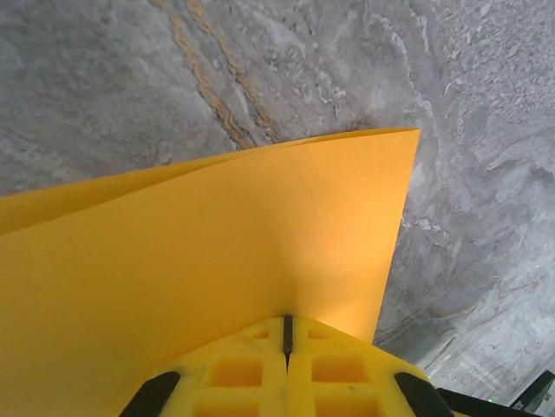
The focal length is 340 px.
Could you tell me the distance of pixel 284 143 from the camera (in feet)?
0.228

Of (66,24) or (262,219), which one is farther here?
(262,219)

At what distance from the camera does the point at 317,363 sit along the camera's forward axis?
2.69 inches

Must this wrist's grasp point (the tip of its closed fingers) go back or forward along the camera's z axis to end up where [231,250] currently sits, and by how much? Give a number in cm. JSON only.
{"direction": "back", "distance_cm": 2.2}

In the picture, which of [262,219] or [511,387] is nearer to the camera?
[262,219]

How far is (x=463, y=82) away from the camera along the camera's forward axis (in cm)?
9.4

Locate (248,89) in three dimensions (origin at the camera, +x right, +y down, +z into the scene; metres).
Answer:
(-0.006, -0.021, 0.061)

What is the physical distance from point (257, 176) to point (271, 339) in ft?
0.118

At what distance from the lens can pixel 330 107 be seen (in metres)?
0.073

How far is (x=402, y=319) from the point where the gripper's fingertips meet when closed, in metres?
0.062

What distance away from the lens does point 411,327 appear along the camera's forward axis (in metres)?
0.142

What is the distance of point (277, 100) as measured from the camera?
0.065 metres

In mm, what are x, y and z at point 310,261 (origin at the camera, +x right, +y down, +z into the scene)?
(7, 13, 85)

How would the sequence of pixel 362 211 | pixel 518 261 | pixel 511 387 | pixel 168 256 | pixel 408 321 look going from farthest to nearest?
pixel 511 387
pixel 518 261
pixel 408 321
pixel 362 211
pixel 168 256

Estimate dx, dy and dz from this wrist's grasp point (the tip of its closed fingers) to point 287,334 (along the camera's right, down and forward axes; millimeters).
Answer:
(0, -7, -16)

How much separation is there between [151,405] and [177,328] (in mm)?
20

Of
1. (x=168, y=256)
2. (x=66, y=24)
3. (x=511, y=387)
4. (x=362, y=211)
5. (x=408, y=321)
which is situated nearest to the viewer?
(x=66, y=24)

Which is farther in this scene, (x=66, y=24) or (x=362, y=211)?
(x=362, y=211)

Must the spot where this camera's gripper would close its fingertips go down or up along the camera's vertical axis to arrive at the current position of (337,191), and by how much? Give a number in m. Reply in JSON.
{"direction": "up", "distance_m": 0.039}

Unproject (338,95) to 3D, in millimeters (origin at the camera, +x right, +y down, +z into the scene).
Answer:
(12, -24, 72)

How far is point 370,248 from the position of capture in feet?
0.320

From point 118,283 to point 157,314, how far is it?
0.45 inches

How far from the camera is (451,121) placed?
3.87 inches

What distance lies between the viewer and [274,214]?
73 mm

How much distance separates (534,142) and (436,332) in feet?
0.305

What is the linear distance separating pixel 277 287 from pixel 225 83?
0.048 metres
